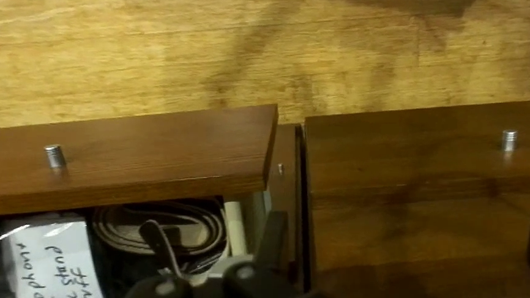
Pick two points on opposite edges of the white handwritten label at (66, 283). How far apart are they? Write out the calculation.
Actual span ≈ 7.5 cm
Endpoints: (16, 297), (96, 275)
Span in pixels = √((96 − 16)² + (297 − 275)²) = 83 px
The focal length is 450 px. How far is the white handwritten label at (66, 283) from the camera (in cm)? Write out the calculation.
Depth = focal length × actual span / span in pixels = 450 × 7.5 / 83 = 40.7 cm
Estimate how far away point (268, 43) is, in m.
1.216
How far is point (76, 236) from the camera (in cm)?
37.0
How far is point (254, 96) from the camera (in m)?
1.271
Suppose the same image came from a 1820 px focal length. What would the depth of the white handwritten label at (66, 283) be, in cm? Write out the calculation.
Depth = focal length × actual span / span in pixels = 1820 × 7.5 / 83 = 164.5 cm
